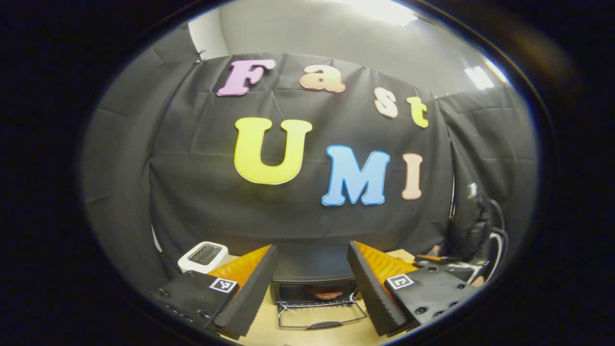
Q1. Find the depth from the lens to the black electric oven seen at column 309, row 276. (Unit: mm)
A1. 343 mm.

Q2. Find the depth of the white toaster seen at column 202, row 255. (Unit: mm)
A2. 376 mm.

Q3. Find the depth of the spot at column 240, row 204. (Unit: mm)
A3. 609 mm.

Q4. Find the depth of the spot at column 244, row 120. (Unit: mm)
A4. 633 mm.

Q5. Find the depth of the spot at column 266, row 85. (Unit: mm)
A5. 663 mm.

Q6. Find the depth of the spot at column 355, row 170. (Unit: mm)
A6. 712 mm.

